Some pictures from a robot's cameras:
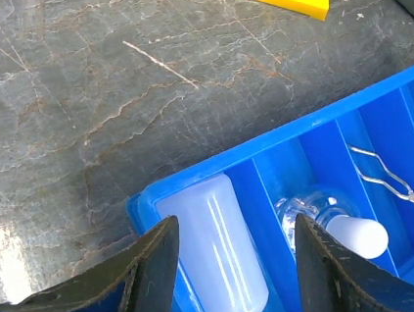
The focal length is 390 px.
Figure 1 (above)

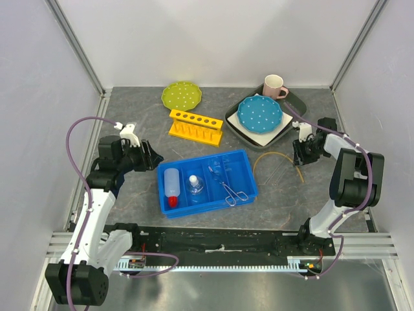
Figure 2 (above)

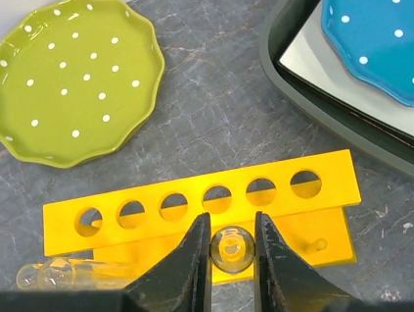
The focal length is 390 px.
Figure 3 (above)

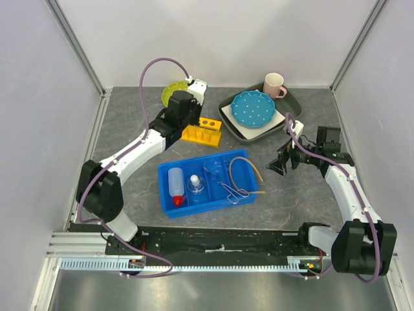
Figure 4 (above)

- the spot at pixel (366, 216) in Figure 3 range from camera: 333 millimetres.
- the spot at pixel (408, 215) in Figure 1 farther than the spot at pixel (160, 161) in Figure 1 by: 62 millimetres.
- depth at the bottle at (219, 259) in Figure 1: 260 millimetres.
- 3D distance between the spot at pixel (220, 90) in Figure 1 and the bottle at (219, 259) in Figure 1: 151 millimetres.
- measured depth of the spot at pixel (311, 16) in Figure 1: 383 millimetres.
